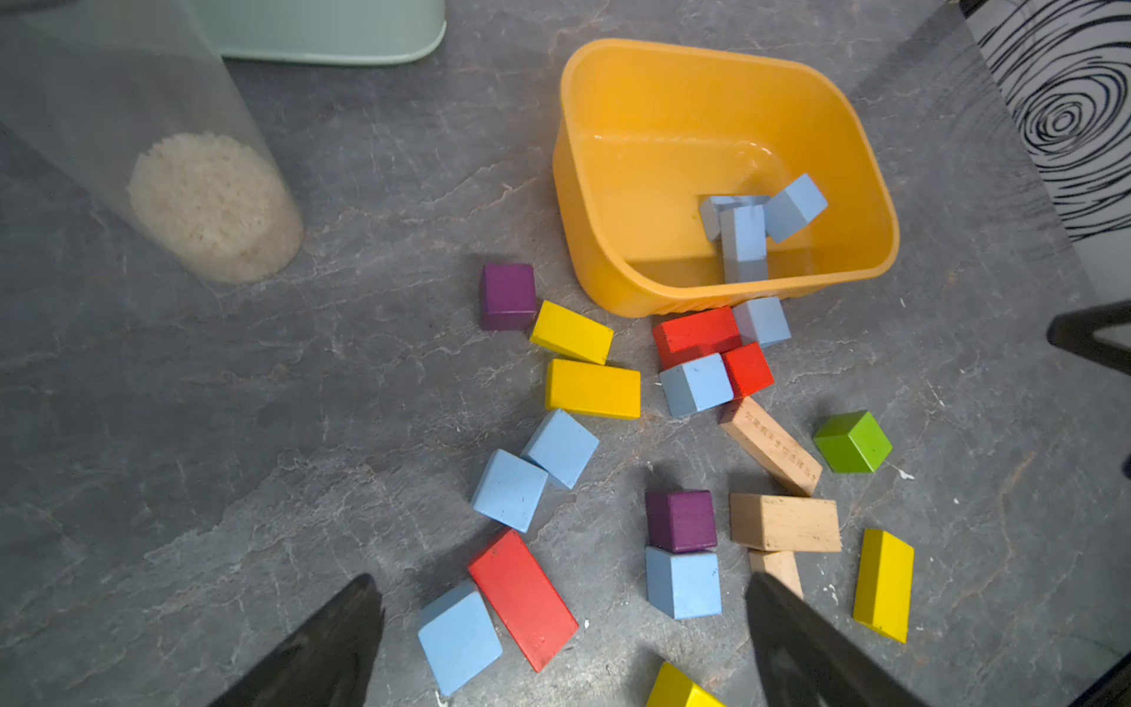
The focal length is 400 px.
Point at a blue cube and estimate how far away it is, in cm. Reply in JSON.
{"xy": [512, 482], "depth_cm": 20.1}
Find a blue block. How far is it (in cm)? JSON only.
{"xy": [685, 592], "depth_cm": 21.3}
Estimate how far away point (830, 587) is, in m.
0.274
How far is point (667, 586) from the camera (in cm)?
21.7
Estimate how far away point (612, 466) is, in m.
0.249
